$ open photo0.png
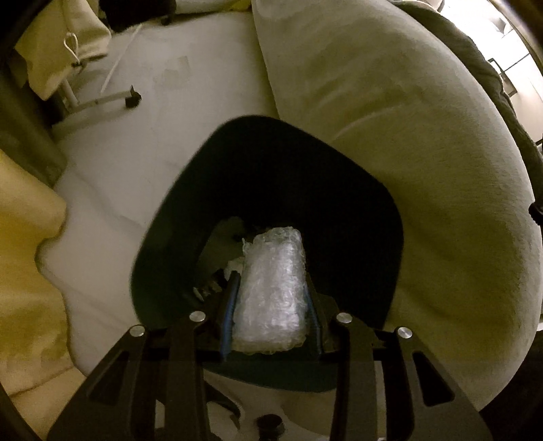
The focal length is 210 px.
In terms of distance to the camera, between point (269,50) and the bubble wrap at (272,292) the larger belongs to point (269,50).
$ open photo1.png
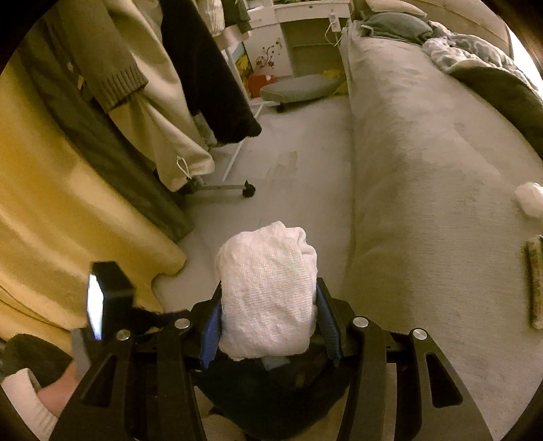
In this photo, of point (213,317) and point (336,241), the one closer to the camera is point (213,317).
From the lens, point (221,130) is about 47.8 cm away.
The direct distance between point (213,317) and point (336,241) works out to 55.0 cm.
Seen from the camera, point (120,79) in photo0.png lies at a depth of 41.8 cm.
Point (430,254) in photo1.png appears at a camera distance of 12.7 cm.
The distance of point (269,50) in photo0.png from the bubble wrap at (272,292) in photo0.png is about 61.3 cm.
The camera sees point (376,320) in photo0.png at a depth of 18.4 cm.
